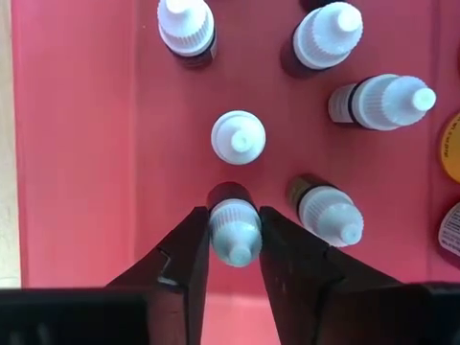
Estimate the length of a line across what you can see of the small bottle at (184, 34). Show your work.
Real size ~ 1.8 cm
Edges: (160, 34), (215, 34)
Size in pixels = 215 - 160 = 55 px
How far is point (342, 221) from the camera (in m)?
0.091
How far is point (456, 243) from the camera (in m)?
0.120
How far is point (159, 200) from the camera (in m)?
0.139
